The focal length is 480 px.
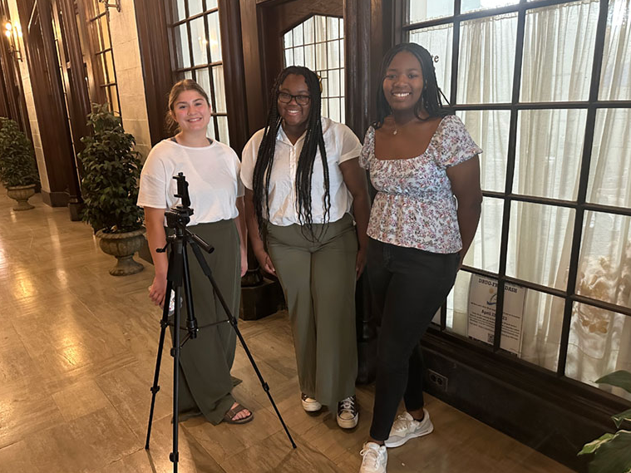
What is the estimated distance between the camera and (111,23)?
4282 mm

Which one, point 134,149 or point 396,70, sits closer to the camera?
point 396,70

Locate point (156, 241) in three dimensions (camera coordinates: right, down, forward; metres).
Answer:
(-0.64, 0.02, 1.94)

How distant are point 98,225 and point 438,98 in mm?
3476

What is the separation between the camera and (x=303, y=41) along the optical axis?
2.82 m

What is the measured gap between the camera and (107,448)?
209 cm

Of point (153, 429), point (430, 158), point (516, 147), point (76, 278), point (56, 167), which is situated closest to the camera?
point (430, 158)

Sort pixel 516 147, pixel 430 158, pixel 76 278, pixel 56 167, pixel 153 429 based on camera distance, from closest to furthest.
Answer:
pixel 430 158
pixel 516 147
pixel 153 429
pixel 76 278
pixel 56 167

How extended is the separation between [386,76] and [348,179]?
17.8 inches

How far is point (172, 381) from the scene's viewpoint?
257cm

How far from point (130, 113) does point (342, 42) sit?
2611 mm

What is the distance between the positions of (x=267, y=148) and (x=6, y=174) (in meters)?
6.84

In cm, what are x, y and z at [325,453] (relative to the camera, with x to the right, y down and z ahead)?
(4, 91, 201)

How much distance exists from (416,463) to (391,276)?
79cm

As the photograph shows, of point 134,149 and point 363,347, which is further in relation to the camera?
point 134,149

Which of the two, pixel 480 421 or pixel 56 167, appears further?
pixel 56 167

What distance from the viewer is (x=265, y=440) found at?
2102 millimetres

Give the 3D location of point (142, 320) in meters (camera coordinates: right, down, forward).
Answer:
(-1.22, 0.59, 3.36)

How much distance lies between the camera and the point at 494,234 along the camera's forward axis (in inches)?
79.4

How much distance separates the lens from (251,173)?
78.8 inches

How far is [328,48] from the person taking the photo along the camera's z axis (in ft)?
8.83

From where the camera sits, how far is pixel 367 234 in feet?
6.21

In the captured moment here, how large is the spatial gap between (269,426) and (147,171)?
1.25 metres
